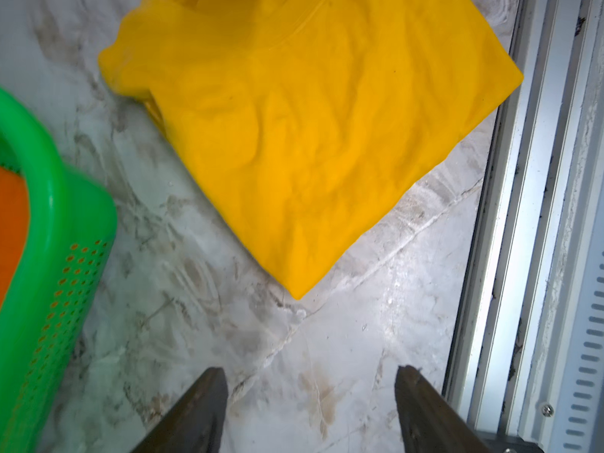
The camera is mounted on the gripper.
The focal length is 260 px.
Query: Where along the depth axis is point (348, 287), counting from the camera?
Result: 21.7 centimetres
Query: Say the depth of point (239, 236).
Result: 20.1 centimetres
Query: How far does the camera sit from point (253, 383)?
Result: 21.6 centimetres
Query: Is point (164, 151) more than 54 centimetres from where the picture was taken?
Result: no
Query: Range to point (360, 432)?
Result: 21.4 centimetres
